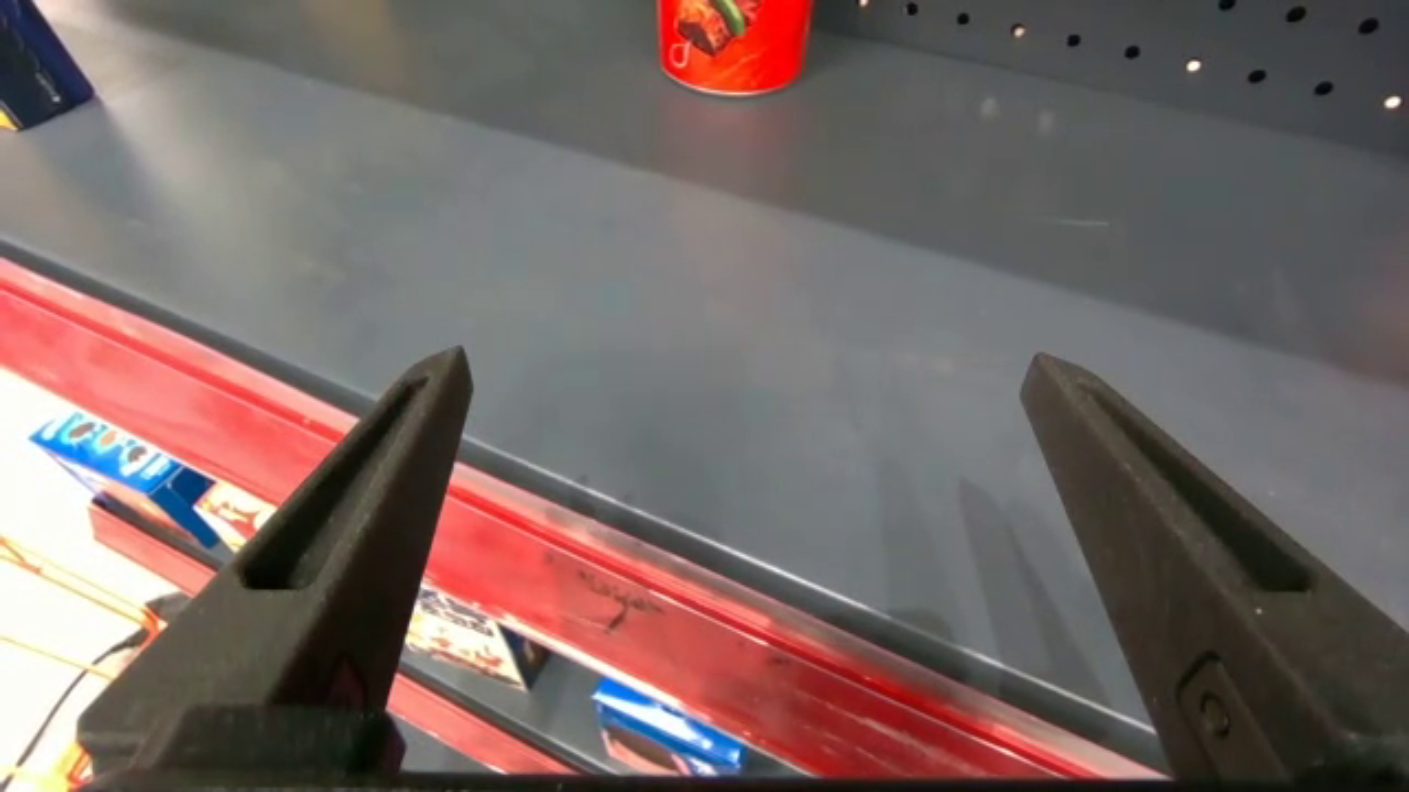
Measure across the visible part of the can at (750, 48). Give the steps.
Physical size ≈ 7.4 cm
Opposite edges: (661, 48), (804, 48)
Size in pixels = 804 − 661 = 143 px
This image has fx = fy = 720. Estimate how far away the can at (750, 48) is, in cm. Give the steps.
Distance = focal length × physical size ÷ size in pixels = 720 × 7.4 ÷ 143 = 37.3 cm
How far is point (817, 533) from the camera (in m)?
0.19
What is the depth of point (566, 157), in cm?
31.4
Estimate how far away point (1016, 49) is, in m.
0.40
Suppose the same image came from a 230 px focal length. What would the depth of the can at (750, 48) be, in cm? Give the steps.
Distance = focal length × physical size ÷ size in pixels = 230 × 7.4 ÷ 143 = 11.9 cm
